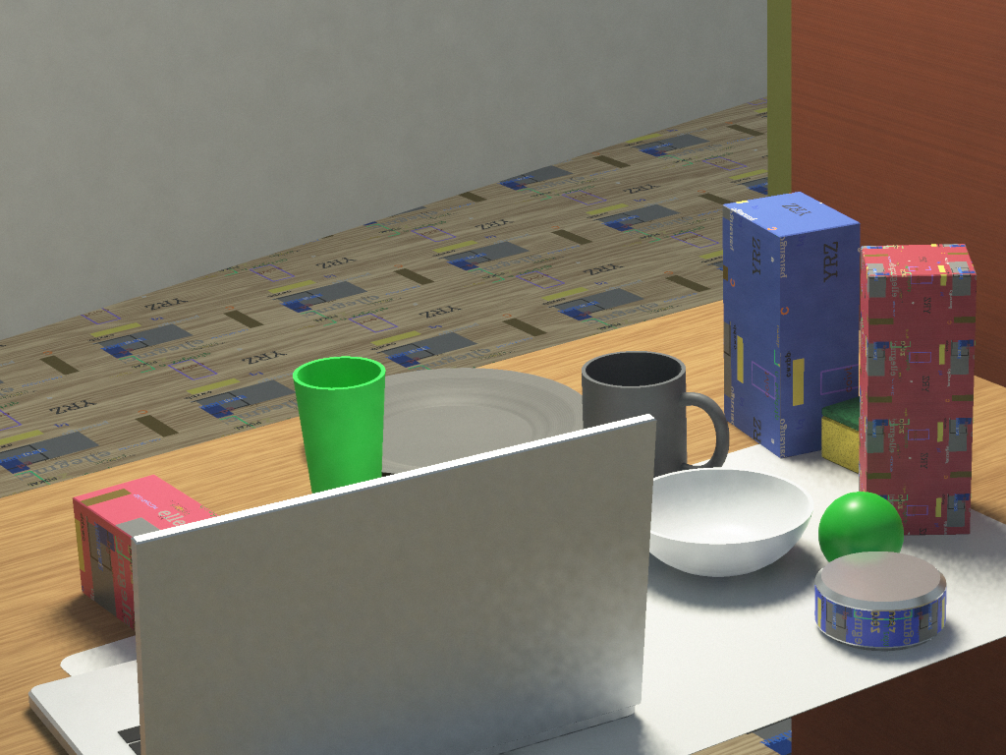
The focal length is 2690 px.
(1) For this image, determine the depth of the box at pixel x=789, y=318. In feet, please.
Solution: ~6.5 ft
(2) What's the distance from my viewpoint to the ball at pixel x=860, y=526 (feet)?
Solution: ~5.9 ft
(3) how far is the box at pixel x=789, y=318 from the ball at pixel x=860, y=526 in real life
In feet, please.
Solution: ~0.8 ft
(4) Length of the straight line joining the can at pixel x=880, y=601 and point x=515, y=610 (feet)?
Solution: ~0.9 ft
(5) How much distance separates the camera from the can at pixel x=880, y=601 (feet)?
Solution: ~5.6 ft
